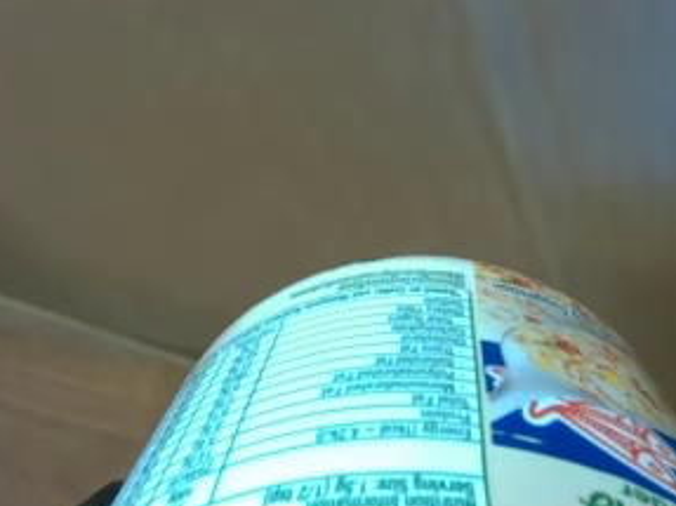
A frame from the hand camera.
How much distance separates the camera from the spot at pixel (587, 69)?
Approx. 6.6 in.
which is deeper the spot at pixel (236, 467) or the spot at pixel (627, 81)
The spot at pixel (627, 81).
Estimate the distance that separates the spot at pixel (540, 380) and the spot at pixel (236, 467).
Approx. 1.2 in.
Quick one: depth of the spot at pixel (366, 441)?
Approx. 2.6 in.
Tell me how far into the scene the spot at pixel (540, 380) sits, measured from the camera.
Approx. 2.9 in.
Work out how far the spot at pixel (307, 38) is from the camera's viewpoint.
Approx. 8.3 in.
